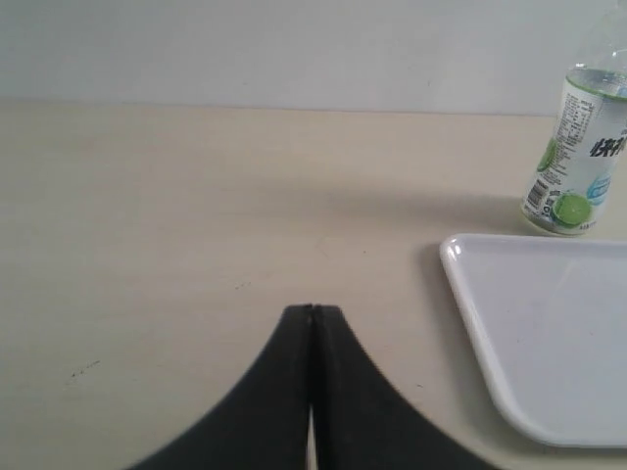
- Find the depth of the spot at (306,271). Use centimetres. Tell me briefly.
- The spot at (306,271) sits 39.6cm from the camera.
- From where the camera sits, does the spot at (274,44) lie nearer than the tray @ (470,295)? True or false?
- False
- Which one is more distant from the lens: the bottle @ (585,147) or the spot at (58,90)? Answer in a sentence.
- Between the bottle @ (585,147) and the spot at (58,90), the object deeper in the scene is the spot at (58,90).
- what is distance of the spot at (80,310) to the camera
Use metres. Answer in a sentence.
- Looking through the camera, the spot at (80,310) is about 0.348m away.
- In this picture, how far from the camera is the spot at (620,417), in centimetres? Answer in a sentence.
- The z-distance from the camera to the spot at (620,417) is 30.2cm.
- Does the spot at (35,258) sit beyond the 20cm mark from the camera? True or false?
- True
